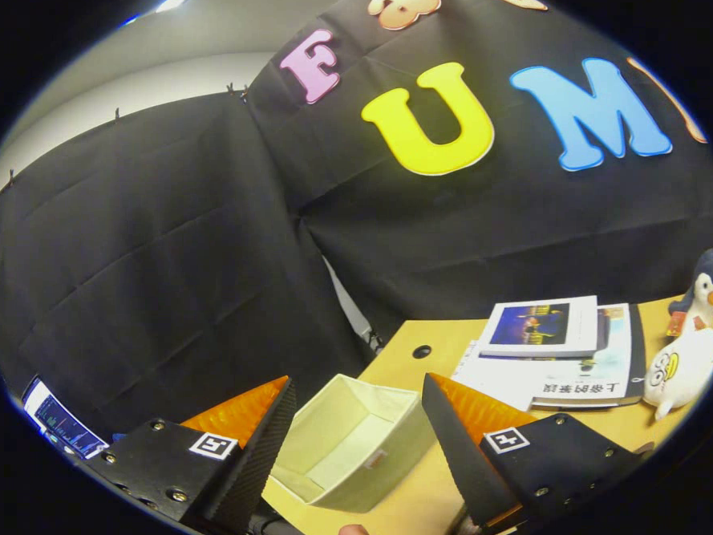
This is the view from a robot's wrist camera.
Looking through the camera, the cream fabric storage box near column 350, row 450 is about 0.411 m away.
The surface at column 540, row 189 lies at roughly 0.462 m from the camera.
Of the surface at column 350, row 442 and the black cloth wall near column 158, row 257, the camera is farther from the black cloth wall near column 158, row 257.
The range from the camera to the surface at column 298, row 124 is 0.835 m.
